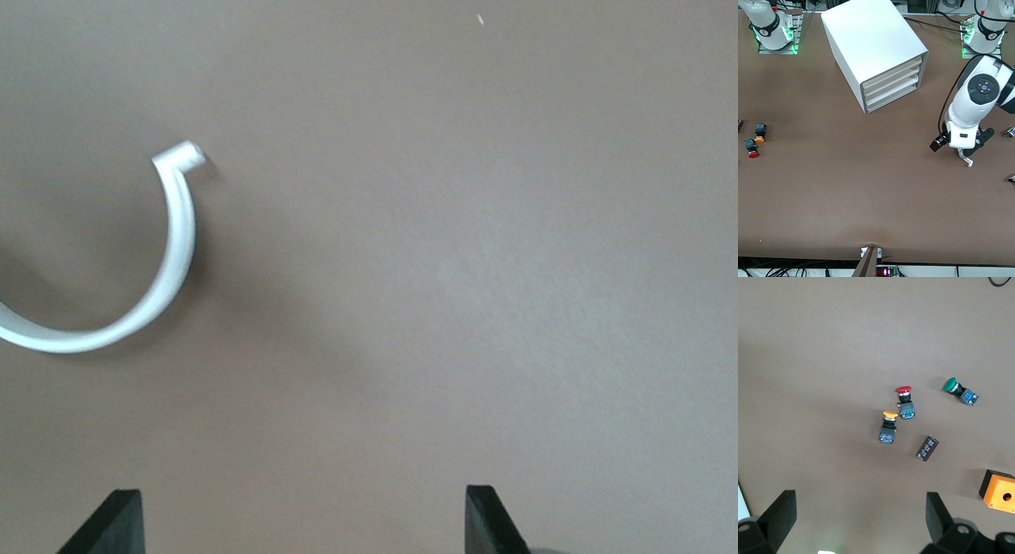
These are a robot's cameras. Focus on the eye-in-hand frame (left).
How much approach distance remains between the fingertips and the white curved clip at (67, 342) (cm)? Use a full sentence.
The white curved clip at (67, 342) lies ahead of the gripper tips, along the gripper axis, by 18.4 centimetres.

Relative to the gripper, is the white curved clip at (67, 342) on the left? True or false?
True

